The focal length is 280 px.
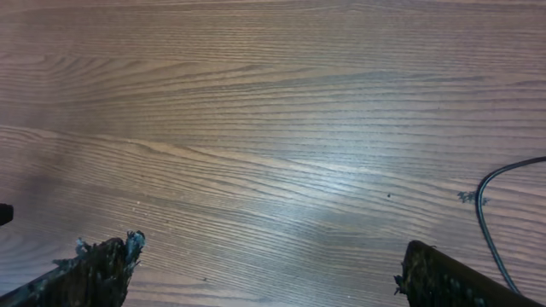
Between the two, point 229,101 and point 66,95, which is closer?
point 229,101

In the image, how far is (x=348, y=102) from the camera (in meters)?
0.333

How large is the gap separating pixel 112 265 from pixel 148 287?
1.047 feet

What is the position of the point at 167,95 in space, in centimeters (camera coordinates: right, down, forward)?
(-14.5, -7.9, 38.9)

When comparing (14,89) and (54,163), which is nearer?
(54,163)

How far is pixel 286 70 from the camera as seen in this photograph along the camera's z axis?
35.7 centimetres

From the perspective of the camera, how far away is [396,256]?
0.963ft

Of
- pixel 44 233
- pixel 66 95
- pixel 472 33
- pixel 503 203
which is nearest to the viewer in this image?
pixel 503 203

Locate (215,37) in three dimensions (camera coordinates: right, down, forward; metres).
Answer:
(-0.078, -0.161, 0.389)

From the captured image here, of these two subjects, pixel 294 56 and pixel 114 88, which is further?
pixel 114 88

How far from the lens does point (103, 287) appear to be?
0.260 feet

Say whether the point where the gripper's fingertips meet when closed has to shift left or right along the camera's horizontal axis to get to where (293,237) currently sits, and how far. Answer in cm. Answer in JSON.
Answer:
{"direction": "right", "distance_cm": 2.6}

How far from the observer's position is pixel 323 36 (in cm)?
35.4

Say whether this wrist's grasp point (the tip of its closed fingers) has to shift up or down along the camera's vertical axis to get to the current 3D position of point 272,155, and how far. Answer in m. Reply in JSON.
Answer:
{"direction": "up", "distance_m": 0.030}

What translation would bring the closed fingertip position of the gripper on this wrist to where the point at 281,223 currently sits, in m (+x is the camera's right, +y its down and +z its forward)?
(0.012, 0.049, 0.231)

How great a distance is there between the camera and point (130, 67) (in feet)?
1.353

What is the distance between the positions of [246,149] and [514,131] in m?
0.294

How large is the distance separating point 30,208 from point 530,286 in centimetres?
62.6

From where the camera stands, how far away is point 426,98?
31.4cm

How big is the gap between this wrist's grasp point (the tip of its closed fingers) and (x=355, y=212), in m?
0.238

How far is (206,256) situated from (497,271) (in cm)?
31.2

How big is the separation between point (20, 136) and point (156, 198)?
10.69 inches

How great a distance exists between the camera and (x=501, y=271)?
0.888 feet

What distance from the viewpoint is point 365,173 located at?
0.315m

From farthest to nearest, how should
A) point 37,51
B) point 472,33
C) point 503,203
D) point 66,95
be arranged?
point 37,51 > point 66,95 > point 472,33 > point 503,203

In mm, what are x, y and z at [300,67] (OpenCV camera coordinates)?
(38, -108, 354)

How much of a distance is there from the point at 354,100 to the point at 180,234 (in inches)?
10.76
